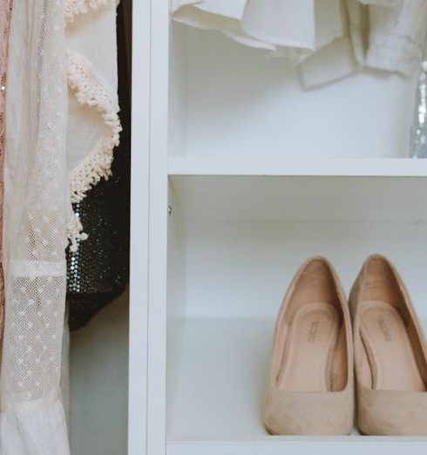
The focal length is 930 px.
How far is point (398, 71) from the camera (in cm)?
106.2
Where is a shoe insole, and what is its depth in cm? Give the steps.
Location: (309, 349)
Opposite edges: (299, 390), (321, 303)
Apparent span = √((321 - 299)² + (390 - 303)²) = 90 px
Actual span ≈ 8.9 cm
Depth = focal length · actual span / apparent span = 930 · 8.9 / 90 = 92.0 cm
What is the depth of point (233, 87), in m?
1.115
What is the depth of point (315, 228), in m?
1.131
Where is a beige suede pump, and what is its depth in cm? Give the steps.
Location: (312, 356)
Opposite edges: (307, 433), (319, 257)
Apparent span = √((319 - 307)² + (433 - 257)²) = 176 px
Actual span ≈ 17.1 cm
Depth = focal length · actual span / apparent span = 930 · 17.1 / 176 = 90.4 cm
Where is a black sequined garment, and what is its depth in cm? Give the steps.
Location: (104, 225)
Opposite edges: (80, 327), (119, 5)
Apparent span = √((119 - 80)² + (327 - 5)²) = 324 px
Actual span ≈ 30.2 cm
Depth = focal length · actual span / apparent span = 930 · 30.2 / 324 = 86.7 cm
